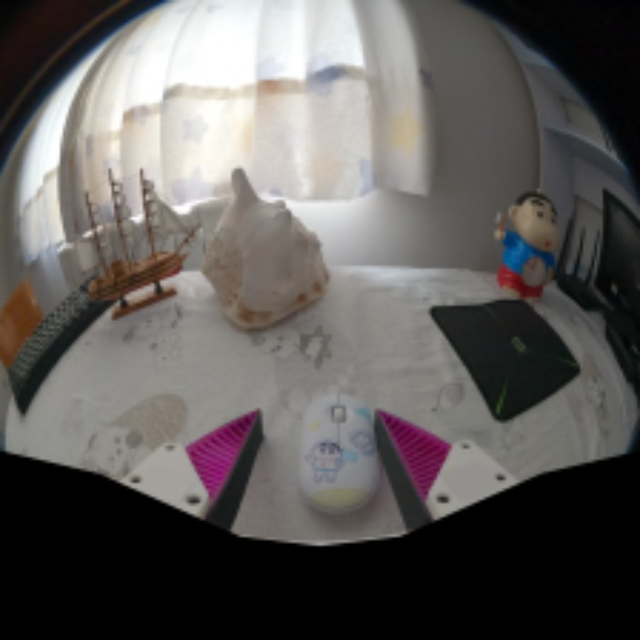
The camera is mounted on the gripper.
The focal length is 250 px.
point (x=124, y=281) distance from viewpoint (cm) = 29.4
point (x=287, y=198) observed depth (cm) = 52.7
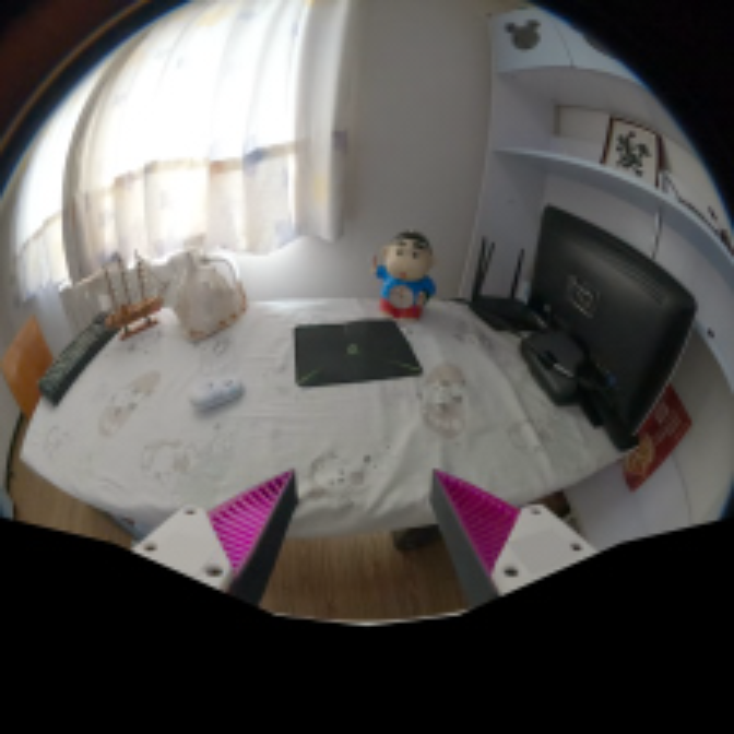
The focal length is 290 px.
point (x=427, y=404) distance from viewpoint (cm) = 51.5
point (x=168, y=280) observed depth (cm) = 61.3
